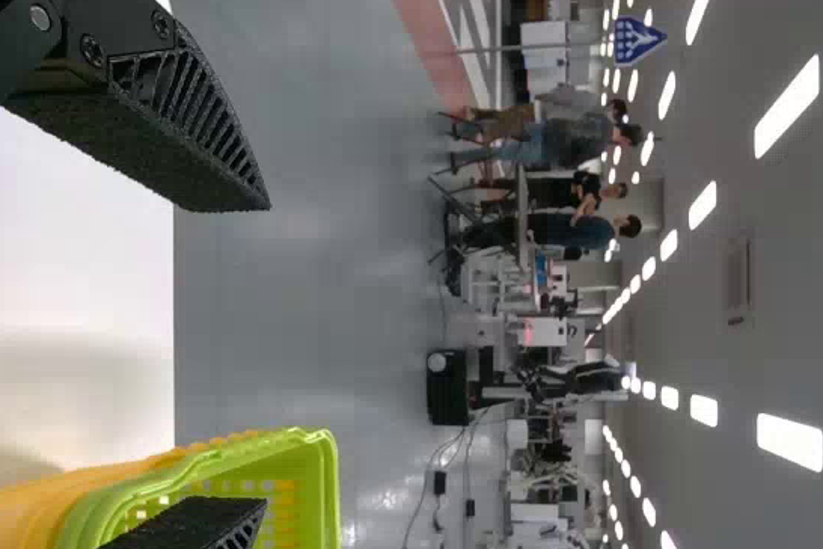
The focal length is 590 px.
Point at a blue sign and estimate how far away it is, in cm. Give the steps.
Pixel: (636, 41)
Opposite edges: (615, 41), (665, 41)
Apparent size = 665 − 615 = 50 px
Real size ≈ 45.2 cm
Depth = focal length × real size ÷ apparent size = 590 × 45.2 ÷ 50 = 533.4 cm
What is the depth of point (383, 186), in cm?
371.4
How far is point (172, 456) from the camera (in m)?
0.318
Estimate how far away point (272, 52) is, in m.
2.371
